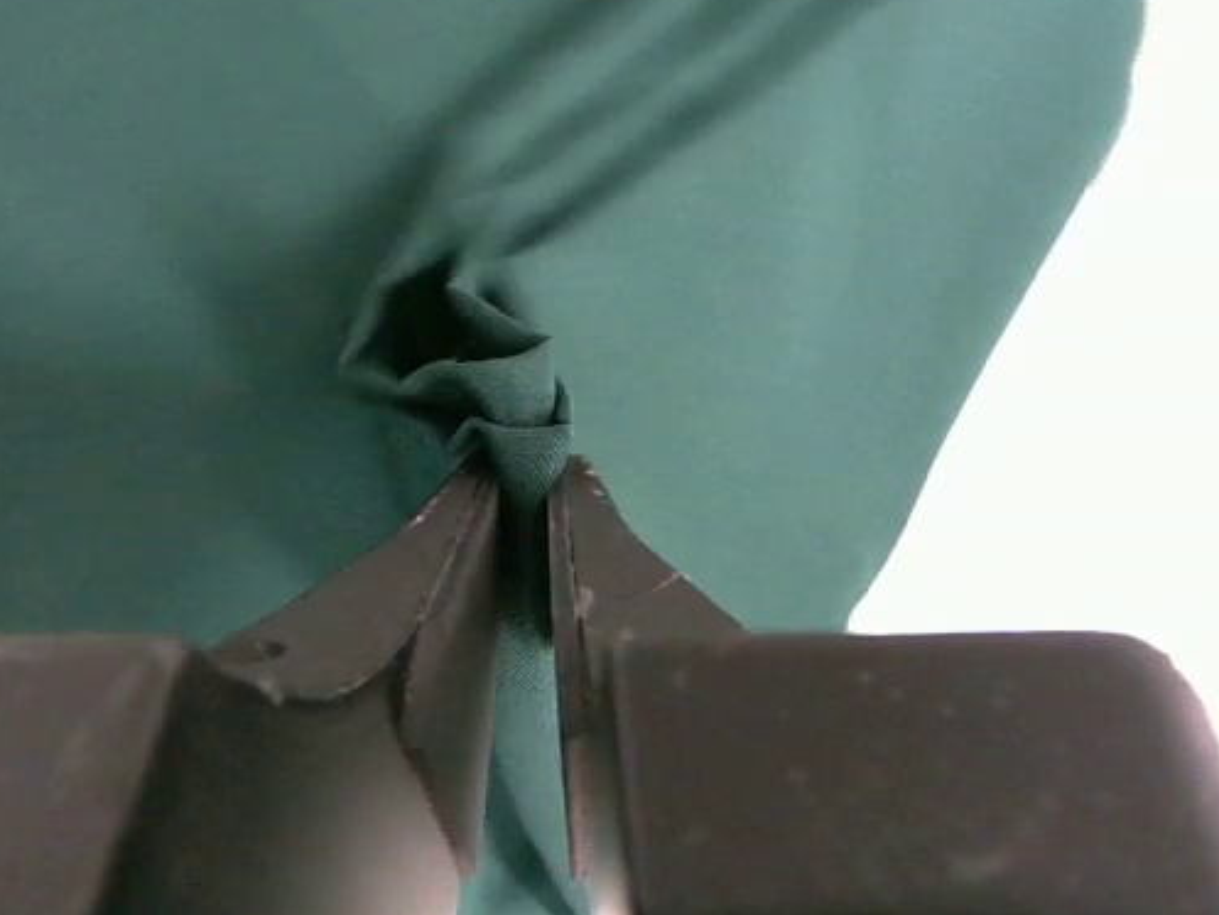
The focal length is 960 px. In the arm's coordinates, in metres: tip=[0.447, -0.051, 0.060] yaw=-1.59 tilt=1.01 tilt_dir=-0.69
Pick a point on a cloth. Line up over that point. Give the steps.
Cloth: at (501, 379)
Spot straight below the gripper: (406, 435)
Error right in the image ≈ -0.010 m (as if seen from straight overhead; perspective puts the point's pixel right of the landing spot)
Error up in the image ≈ 0.016 m
Image right, in the arm's axes = (cos(yaw), sin(yaw)) = (cos(-1.59), sin(-1.59)) = (-0.019, -1.000)
Image up, in the arm's axes = (-sin(yaw), cos(yaw)) = (1.000, -0.019)
Move = error right × image right + error up × image up = -0.010 × (-0.019, -1.000) + 0.016 × (1.000, -0.019) = (0.016, 0.010) m
New position = tip + move = (0.447, -0.051) + (0.016, 0.010) = (0.463, -0.041) m
Distance to move = √(0.016² + 0.010²) = 0.019 m
Lined up before moving (within 0.02 m)? 0.019 < 0.02, so yes
